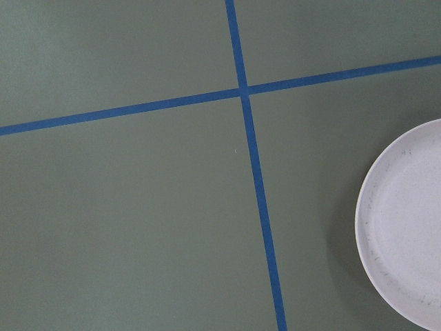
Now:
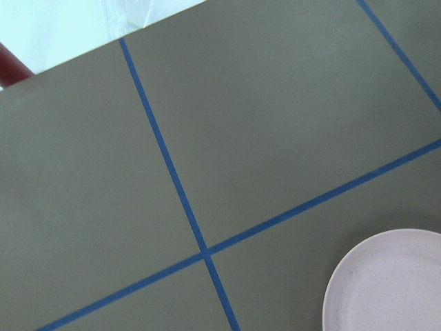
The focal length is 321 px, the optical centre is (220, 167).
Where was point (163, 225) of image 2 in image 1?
[201, 45]
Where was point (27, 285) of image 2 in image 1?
[27, 73]
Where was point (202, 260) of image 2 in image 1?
[239, 97]
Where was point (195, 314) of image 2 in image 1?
[217, 151]
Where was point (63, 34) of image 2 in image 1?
out of view
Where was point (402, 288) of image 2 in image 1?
out of view
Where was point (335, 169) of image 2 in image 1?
[427, 33]
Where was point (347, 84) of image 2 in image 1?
out of view
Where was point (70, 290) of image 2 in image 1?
[78, 91]
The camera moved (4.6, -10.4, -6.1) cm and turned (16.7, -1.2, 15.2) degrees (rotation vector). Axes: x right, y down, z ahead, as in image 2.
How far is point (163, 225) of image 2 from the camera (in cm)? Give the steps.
Match in image 1: (201, 45)
Lens distortion: small
With the camera's turn undone = (201, 45) rotated by (-16.7, 1.2, -15.2) degrees = (191, 151)
Parallax in y = 151 - 225 = -74 px
Pixels from centre = 151 - 167 = -16 px
Depth = (focal length · move down - pixels from centre · move ahead) / parallax = (321 · (-10.4) - (-16) · (-6.1)) / (-74) = (-3338.4 - 97.6) / (-74) = -3436 / (-74) = 46.4 cm
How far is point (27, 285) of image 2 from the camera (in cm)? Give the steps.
Match in image 1: (27, 73)
Lens distortion: small
With the camera's turn undone = (27, 73) rotated by (-16.7, 1.2, -15.2) degrees = (34, 219)
Parallax in y = 219 - 285 = -66 px
Pixels from centre = 219 - 167 = 52 px
Depth = (focal length · move down - pixels from centre · move ahead) / parallax = (321 · (-10.4) - 52 · (-6.1)) / (-66) = (-3338.4 - (-317.2)) / (-66) = -3021.2 / (-66) = 45.8 cm
